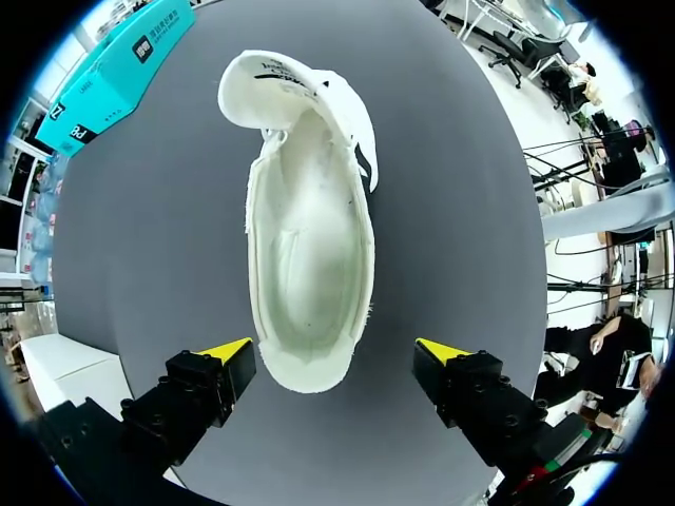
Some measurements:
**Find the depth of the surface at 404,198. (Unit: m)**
0.228 m.

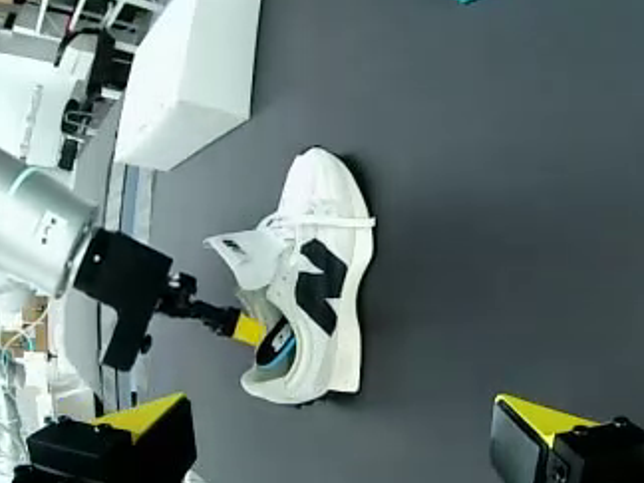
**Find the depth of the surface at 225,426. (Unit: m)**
0.670 m.

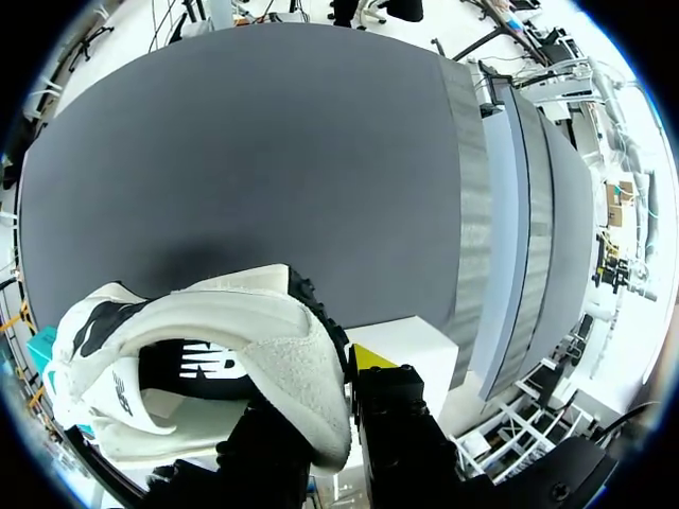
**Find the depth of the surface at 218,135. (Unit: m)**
0.302 m.

